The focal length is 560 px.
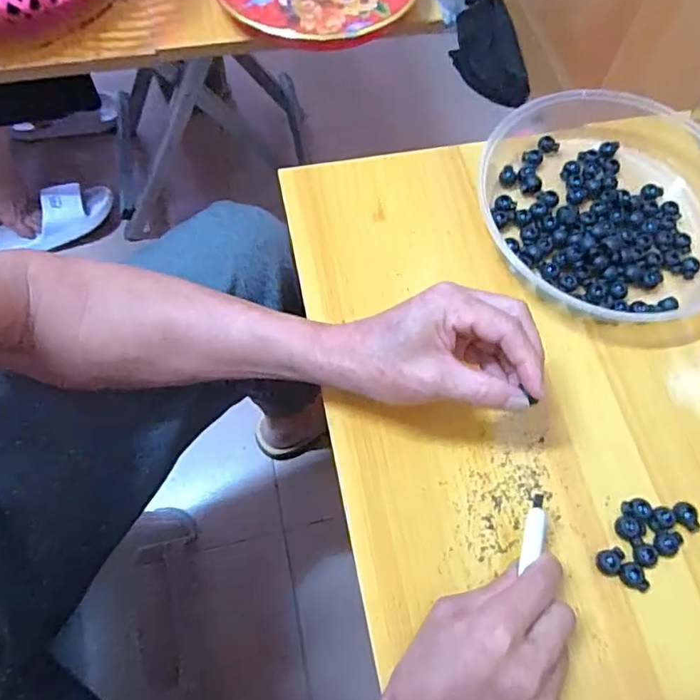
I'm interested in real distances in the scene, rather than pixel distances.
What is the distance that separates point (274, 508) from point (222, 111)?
613 millimetres

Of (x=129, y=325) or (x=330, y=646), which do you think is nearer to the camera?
(x=129, y=325)

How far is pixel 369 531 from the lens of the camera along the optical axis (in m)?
0.394

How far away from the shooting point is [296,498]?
868 mm

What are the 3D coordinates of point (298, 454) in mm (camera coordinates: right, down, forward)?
(-80, 165, 899)

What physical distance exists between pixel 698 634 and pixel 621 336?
8.39 inches

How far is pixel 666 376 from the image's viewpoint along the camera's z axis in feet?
1.378

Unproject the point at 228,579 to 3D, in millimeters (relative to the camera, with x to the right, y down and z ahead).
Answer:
(-175, 335, 837)

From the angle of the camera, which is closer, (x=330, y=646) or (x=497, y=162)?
(x=497, y=162)

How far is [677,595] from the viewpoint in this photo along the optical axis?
357mm

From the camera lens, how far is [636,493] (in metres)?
0.381

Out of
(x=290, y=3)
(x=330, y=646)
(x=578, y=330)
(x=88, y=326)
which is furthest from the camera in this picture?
(x=330, y=646)

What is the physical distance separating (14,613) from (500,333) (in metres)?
0.413

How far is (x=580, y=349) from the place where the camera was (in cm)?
43.0

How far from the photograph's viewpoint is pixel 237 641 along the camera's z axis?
2.643ft

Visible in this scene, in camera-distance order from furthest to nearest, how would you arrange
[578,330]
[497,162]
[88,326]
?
[497,162]
[578,330]
[88,326]

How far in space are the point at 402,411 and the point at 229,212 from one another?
8.47 inches

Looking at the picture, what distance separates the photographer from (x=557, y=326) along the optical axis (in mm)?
436

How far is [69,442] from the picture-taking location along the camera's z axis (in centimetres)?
45.5

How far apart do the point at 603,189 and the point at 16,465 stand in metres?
0.527

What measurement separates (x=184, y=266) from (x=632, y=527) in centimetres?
38.1

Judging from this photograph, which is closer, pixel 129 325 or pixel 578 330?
pixel 129 325

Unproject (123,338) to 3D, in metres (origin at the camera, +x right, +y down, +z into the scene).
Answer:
(-0.149, -0.007, 0.384)
